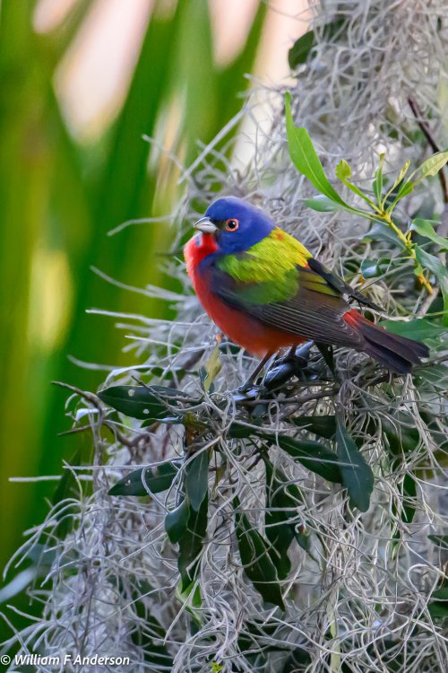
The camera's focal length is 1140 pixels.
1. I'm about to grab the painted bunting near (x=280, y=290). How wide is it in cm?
5.4cm
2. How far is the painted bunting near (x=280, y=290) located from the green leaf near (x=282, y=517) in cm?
10.7cm
